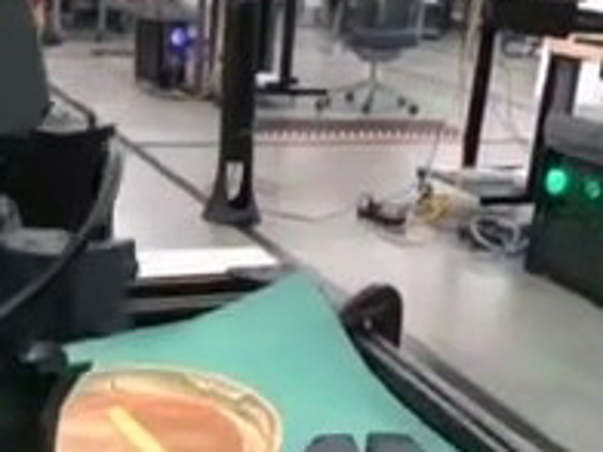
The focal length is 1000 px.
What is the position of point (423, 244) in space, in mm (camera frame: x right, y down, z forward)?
(459, 79, 3860)

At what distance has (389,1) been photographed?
4815 mm

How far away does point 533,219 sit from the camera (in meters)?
3.770

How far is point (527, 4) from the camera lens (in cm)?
381.7

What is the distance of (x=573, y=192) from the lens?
11.762ft

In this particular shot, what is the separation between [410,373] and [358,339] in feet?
0.217

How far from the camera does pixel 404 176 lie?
15.570 feet

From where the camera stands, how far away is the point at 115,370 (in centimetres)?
62.4

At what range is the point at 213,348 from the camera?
2.233 ft

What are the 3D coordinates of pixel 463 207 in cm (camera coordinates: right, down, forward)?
(63.0, -6.4, 399.3)

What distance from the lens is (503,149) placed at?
14.632 ft

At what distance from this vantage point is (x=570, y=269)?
3575 mm

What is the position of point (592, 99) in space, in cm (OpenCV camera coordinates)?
(112.4, -47.9, 400.1)

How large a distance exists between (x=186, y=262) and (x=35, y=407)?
0.431 meters
